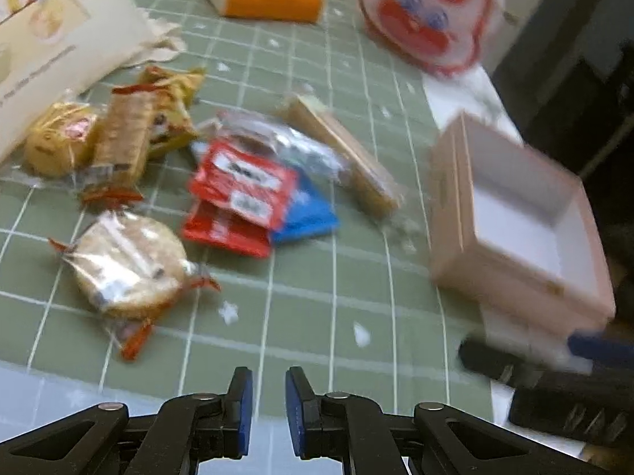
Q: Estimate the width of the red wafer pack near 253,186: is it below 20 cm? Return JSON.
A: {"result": true}
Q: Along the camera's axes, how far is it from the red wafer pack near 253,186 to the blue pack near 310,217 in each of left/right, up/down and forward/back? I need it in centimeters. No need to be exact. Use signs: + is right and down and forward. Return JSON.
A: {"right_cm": 5, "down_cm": 2, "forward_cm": 2}
